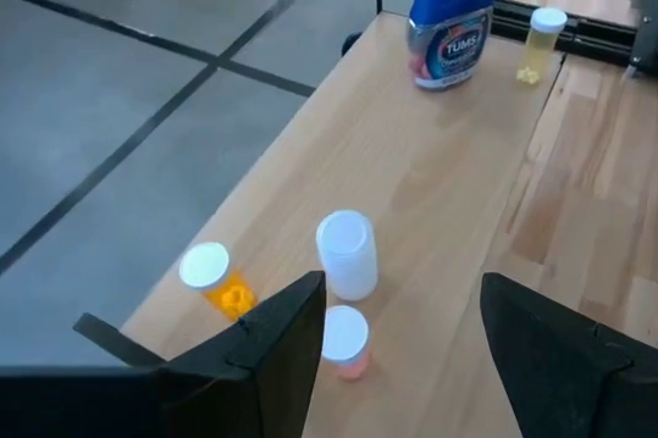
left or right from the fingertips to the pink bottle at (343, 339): Left
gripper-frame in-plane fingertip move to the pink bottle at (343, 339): Left: 2.5 cm, down: 5.8 cm
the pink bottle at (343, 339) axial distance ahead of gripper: 5.8 cm
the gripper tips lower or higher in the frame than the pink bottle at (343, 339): Higher
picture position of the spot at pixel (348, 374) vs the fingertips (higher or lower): Lower
